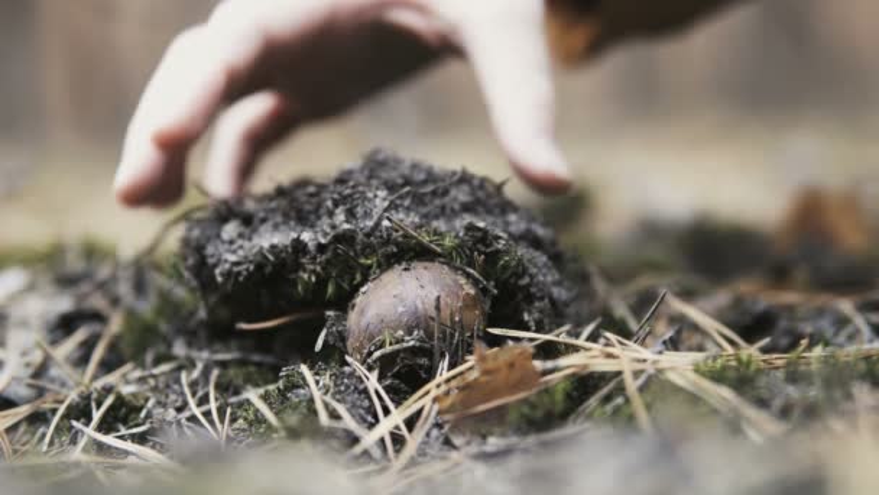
**Question:** Let me know the depth of the moss clump near <376, 239>. In millimeters, please. Answer in JSON.
**Answer:** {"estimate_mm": 282}

**Question:** In the real world, how long is the moss clump near <376, 239>, in millimeters? Answer in JSON.
**Answer:** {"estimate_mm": 127}

**Question:** How long is the brown mushroom cap near <414, 306>, as best you can tell, in millimeters? Answer in JSON.
**Answer:** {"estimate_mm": 38}

**Question:** So how far is the moss clump near <376, 239> from the brown mushroom cap near <414, 306>, in millimeters? Answer in JSON.
**Answer:** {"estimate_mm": 30}

